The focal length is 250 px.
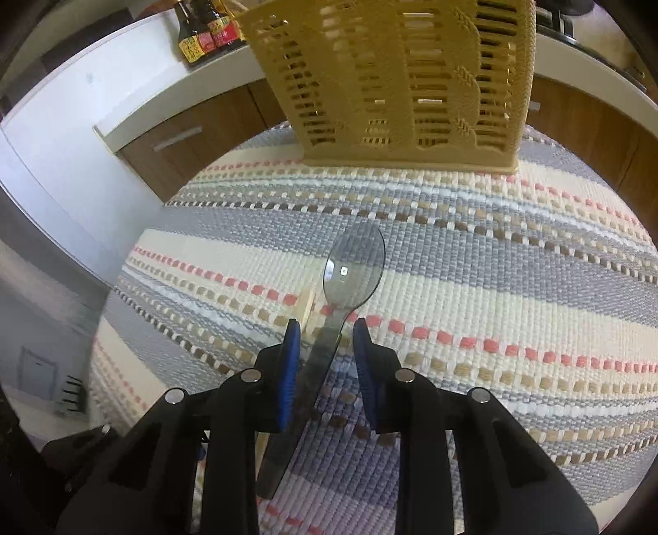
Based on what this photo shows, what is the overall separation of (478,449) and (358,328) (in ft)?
0.245

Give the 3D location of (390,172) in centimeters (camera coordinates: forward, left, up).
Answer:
(17.8, -4.8, 7.2)

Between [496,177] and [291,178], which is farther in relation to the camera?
[291,178]

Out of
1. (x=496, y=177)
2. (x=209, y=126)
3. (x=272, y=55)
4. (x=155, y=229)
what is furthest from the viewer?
(x=209, y=126)

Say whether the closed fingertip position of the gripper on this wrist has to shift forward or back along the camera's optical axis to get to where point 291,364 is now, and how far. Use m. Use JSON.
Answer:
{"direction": "back", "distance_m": 0.038}

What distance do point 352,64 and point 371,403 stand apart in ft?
0.563

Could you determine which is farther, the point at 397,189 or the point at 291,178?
the point at 291,178

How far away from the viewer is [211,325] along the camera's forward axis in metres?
0.158

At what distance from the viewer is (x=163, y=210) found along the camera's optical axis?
0.866 ft

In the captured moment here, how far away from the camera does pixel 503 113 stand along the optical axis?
0.356ft

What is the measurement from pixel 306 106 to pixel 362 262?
0.392ft

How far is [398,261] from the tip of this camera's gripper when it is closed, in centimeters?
5.7

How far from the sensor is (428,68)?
0.336ft

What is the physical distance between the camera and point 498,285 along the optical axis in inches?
4.57

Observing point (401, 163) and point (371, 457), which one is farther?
point (401, 163)

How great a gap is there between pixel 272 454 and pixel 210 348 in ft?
0.261

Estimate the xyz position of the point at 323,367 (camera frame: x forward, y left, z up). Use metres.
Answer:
(0.124, 0.002, -0.051)

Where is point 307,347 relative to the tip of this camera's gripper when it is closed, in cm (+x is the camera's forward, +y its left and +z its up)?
(0.3, 1.2, -0.6)

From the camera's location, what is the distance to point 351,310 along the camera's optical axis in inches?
5.34

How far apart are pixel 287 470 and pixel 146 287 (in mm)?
208

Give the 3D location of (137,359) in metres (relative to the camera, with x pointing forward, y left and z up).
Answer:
(0.163, 0.166, -0.080)

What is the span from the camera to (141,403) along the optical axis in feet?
0.463

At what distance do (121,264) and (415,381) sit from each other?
65.3 centimetres

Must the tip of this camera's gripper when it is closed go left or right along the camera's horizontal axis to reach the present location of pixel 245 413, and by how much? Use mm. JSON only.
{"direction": "left", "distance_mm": 25}

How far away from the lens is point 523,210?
0.427 feet

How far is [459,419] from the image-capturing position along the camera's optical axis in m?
0.063

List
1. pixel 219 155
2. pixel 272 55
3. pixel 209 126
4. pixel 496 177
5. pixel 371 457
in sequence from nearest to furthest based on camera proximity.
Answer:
pixel 371 457, pixel 272 55, pixel 496 177, pixel 209 126, pixel 219 155
